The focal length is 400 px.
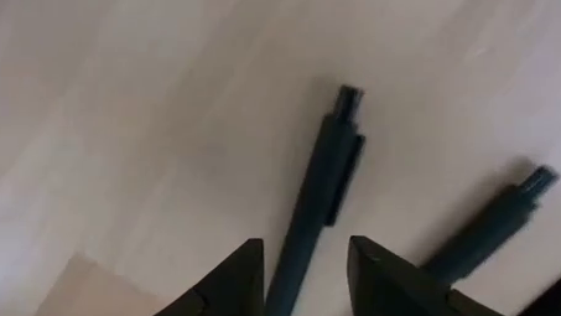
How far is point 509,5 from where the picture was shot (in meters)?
0.112

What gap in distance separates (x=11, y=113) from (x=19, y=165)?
16mm

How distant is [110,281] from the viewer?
0.422 feet

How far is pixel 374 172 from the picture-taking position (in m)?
0.125

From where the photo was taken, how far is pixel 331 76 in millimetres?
114

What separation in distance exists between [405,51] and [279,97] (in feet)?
0.120

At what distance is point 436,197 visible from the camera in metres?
0.129

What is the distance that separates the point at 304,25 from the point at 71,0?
6.0 centimetres

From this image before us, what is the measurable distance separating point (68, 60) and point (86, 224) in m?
0.050

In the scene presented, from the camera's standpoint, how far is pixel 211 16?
10.6 cm

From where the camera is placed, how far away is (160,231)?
0.408 feet

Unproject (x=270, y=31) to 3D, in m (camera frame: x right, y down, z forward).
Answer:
(-0.003, -0.033, 0.108)

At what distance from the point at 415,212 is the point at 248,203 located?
0.054 m

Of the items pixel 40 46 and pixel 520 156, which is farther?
pixel 520 156

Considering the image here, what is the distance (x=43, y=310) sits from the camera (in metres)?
0.130

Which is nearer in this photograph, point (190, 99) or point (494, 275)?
point (190, 99)

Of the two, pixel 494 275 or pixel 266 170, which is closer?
pixel 266 170

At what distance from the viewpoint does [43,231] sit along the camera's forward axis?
12.1 cm

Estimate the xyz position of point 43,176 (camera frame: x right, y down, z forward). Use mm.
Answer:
(-71, 5, 115)

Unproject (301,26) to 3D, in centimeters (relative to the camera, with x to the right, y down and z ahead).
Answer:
(0.5, -3.5, 10.9)

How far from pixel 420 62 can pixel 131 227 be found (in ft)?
0.323
